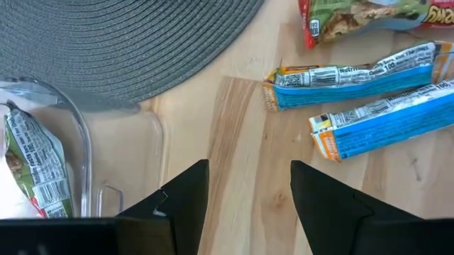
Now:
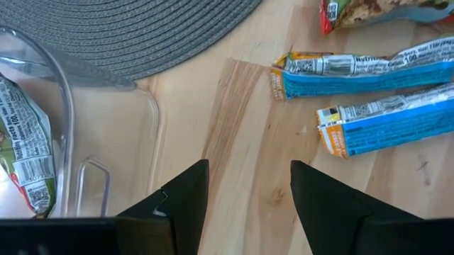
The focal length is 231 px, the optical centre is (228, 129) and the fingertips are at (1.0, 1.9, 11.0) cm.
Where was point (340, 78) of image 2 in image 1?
[327, 88]
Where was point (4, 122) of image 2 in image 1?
[22, 150]
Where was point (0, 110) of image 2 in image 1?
[18, 139]
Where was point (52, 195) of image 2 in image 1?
[69, 214]
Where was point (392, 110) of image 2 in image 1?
[377, 114]
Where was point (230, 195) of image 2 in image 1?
[233, 203]
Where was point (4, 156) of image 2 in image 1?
[24, 182]
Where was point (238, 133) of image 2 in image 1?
[237, 145]
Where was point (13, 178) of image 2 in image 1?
[33, 201]
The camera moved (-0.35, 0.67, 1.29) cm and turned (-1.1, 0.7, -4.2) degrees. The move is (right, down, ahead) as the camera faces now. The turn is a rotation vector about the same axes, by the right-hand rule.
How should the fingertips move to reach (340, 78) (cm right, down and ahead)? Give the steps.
Match in image 1: (327, 88)
Lens distortion: small, but the point shifts too little to triangulate reliably
Depth by eye ~ 14.9 cm
Right of the camera = (x - centre x) * depth / focal length = (340 - 228) * 14.9 / 231 = 7.2 cm
Down from the camera = (y - centre y) * depth / focal length = (78 - 129) * 14.9 / 231 = -3.3 cm
Offset = (right, down, depth) - fingertips = (7.2, -3.3, 14.9) - (1.0, 1.9, 11.0) = (6.2, -5.2, 3.9) cm
Between the fingers? no
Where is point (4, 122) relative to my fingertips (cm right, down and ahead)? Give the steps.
Match in image 1: (22, 150)
Lens distortion: small
With the camera's turn undone = (22, 150) rotated by (1.1, -0.7, 4.2) degrees = (16, 130)
Disparity in x = 16 - 4 = 12 px
Pixels from centre = 16 - 228 = -212 px
Depth = (focal length * move right - pixels from centre * move ahead) / disparity = (231 * (-0.35) - (-212) * 1.29) / 12 = (-80.85 - (-273.48)) / 12 = 192.63 / 12 = 16.1 cm
Right of the camera ~ -15.9 cm
Down from the camera ~ -0.5 cm
Offset = (right, down, depth) - fingertips = (-15.9, -0.5, 16.1) - (1.0, 1.9, 11.0) = (-16.9, -2.4, 5.1) cm
Between the fingers? no
